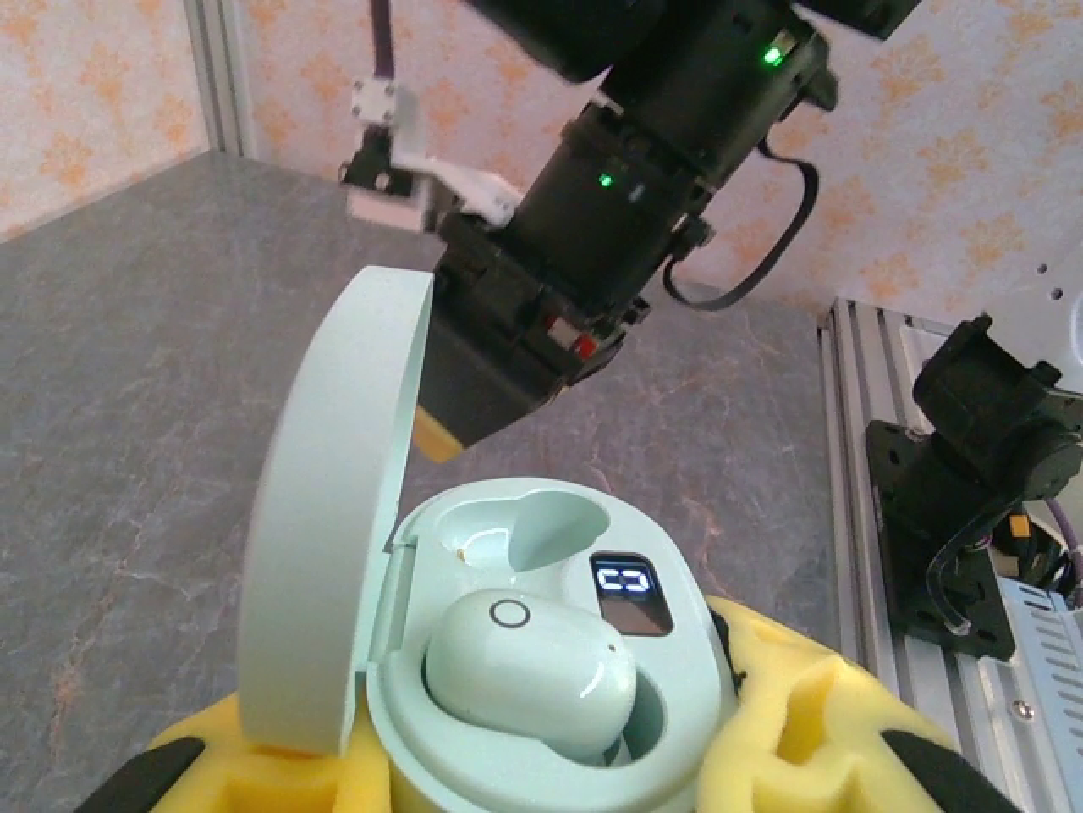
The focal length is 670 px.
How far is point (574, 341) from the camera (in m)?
0.219
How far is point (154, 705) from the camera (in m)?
0.303
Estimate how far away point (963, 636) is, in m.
0.388
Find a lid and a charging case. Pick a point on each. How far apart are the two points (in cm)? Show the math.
Lid: at (325, 508), depth: about 5.5 cm
Charging case: at (347, 591), depth: about 5.4 cm
Difference in the image plane: about 0.7 cm
Depth difference = 5.5 - 5.4 = 0.1 cm
Total distance = sqrt(difference in the image plane^2 + depth difference^2) = sqrt(0.7^2 + 0.1^2) = 0.7 cm
